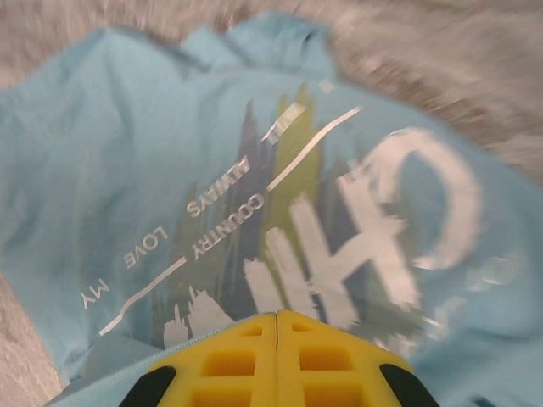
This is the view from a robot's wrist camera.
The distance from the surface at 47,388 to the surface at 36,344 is 4cm.
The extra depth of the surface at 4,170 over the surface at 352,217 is 9cm.
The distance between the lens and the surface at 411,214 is 22cm.
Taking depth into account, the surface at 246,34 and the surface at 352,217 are 20cm apart.
